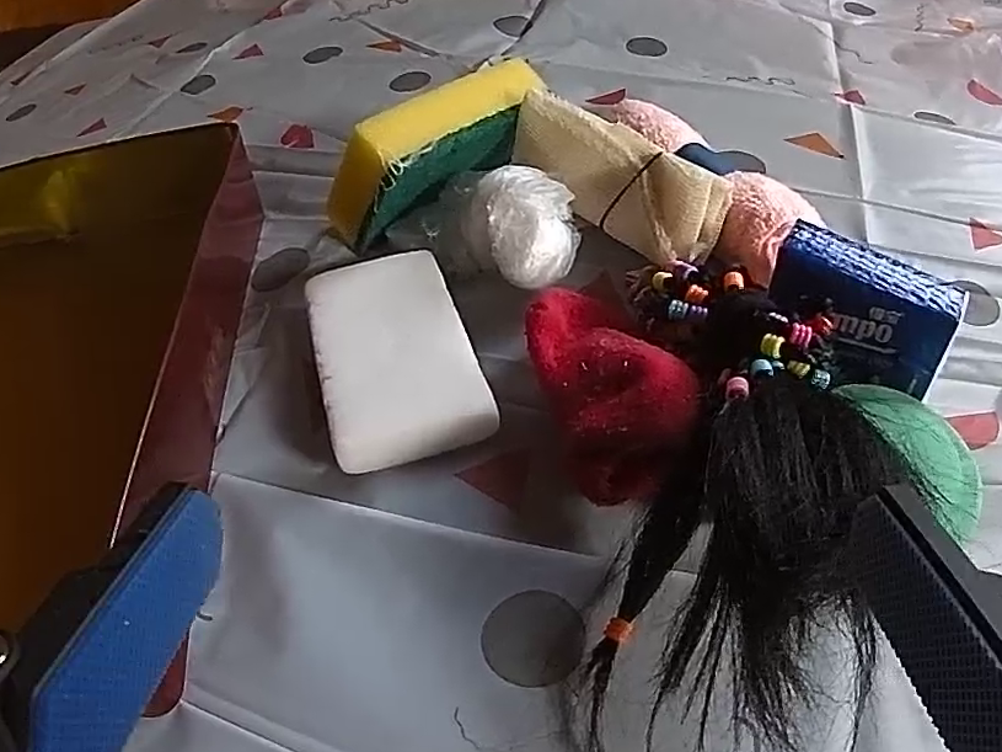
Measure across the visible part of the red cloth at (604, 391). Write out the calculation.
Physical size ≈ 4.6 cm
Opposite edges: (553, 409), (686, 363)
Size in the image = √((686 − 553)² + (409 − 363)²) = 141 px
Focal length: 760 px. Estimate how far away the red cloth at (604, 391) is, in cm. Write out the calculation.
Distance from the camera = focal length × physical size ÷ size in the image = 760 × 4.6 ÷ 141 = 24.8 cm
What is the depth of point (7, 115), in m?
0.545
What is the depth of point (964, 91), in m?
0.480
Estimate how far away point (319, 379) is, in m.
0.286
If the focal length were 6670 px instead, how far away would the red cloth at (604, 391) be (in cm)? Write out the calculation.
Distance from the camera = focal length × physical size ÷ size in the image = 6670 × 4.6 ÷ 141 = 217.6 cm
